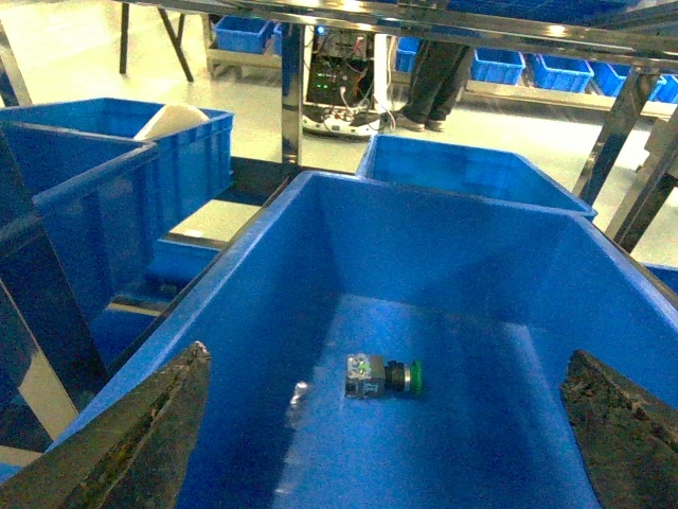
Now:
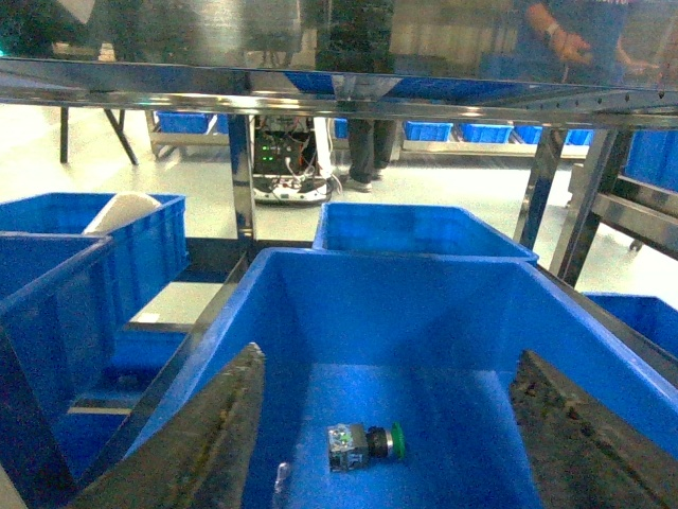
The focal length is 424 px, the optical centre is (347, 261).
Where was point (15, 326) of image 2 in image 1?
[58, 216]
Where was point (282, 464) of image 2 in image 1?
[299, 384]
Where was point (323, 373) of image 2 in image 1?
[351, 303]
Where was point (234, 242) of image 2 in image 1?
[278, 166]
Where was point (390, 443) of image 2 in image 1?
[408, 379]
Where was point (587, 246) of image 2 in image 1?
[653, 213]
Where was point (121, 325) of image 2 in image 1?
[161, 234]
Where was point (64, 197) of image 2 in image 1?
[117, 103]
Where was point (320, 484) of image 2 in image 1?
[333, 406]
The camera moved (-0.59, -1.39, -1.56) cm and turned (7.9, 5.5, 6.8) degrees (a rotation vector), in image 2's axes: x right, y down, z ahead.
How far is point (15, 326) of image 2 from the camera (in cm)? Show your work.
Match in image 1: (58, 216)
Lens distortion: small
With the camera's turn undone = (58, 216) rotated by (-7.9, -5.5, -6.8) degrees = (-6, 313)
Disparity in x = -6 - 15 = -21 px
Pixels from centre = -6 - 347 = -353 px
Depth = (focal length × move right - pixels from centre × move ahead) / disparity = (424 × (-0.59) - (-353) × (-1.56)) / (-21) = (-250.16 - 550.68) / (-21) = -800.84 / (-21) = 38.1 cm
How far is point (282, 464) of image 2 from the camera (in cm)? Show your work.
Match in image 1: (299, 384)
Lens distortion: small
With the camera's turn undone = (299, 384) rotated by (-7.9, -5.5, -6.8) degrees = (273, 461)
Disparity in x = 273 - 282 = -9 px, too small to triangulate
Depth by eye ≈ 43.3 cm
